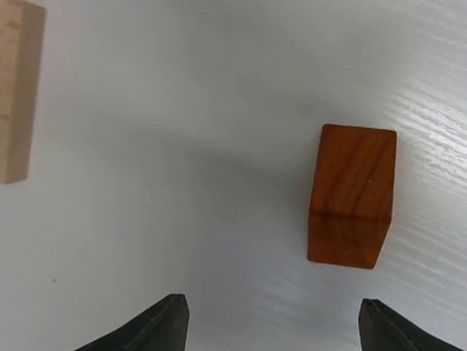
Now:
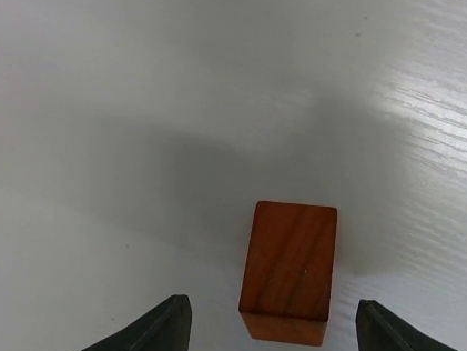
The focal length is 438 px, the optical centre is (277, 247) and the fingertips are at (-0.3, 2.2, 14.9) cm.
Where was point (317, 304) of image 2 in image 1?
[381, 208]
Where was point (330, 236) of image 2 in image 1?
[391, 153]
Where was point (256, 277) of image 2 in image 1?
[324, 184]
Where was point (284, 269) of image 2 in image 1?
[350, 179]
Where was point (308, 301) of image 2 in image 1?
[373, 205]
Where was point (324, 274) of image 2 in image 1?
[387, 184]
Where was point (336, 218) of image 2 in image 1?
[396, 139]
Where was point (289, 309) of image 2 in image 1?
[356, 212]
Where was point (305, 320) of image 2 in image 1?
[370, 222]
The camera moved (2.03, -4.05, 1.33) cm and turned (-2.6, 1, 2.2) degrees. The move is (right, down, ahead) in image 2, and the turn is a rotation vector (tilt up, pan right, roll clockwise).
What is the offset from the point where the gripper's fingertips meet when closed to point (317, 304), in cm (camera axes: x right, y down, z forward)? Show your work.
Match in image 1: (381, 208)
Lens distortion: small
Corrected for the turn = (381, 208) rotated by (2.6, -1, -2.2) degrees = (372, 184)
Disparity in y = 184 − 304 = -120 px
Pixels from centre = 184 − 247 = -63 px
Depth = (focal length × move down − pixels from centre × move ahead) ÷ disparity = (438 × (-4.05) − (-63) × 1.33) ÷ (-120) = (-1773.9 − (-83.79)) ÷ (-120) = -1690.11 ÷ (-120) = 14.1 cm
Right of the camera = (x − centre x) × depth ÷ focal length = (317 − 277) × 14.1 ÷ 438 = 1.3 cm
Down from the camera = (y − centre y) × depth ÷ focal length = (304 − 247) × 14.1 ÷ 438 = 1.8 cm
Offset = (right, down, depth) − fingertips = (1.3, 1.8, 14.1) − (-0.3, 2.2, 14.9) = (1.6, -0.4, -0.8) cm
Between the fingers? yes
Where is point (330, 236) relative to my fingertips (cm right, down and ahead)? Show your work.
Match in image 1: (391, 153)
Lens distortion: small
Corrected for the turn = (391, 153) rotated by (2.6, -1, -2.2) degrees = (380, 128)
Disparity in y = 128 − 236 = -108 px
Pixels from centre = 128 − 247 = -119 px
Depth = (focal length × move down − pixels from centre × move ahead) ÷ disparity = (438 × (-4.05) − (-119) × 1.33) ÷ (-108) = (-1773.9 − (-158.27)) ÷ (-108) = -1615.63 ÷ (-108) = 15.0 cm
Right of the camera = (x − centre x) × depth ÷ focal length = (330 − 277) × 15.0 ÷ 438 = 1.8 cm
Down from the camera = (y − centre y) × depth ÷ focal length = (236 − 247) × 15.0 ÷ 438 = -0.4 cm
Offset = (right, down, depth) − fingertips = (1.8, -0.4, 15.0) − (-0.3, 2.2, 14.9) = (2.1, -2.6, 0.1) cm
Between the fingers? no
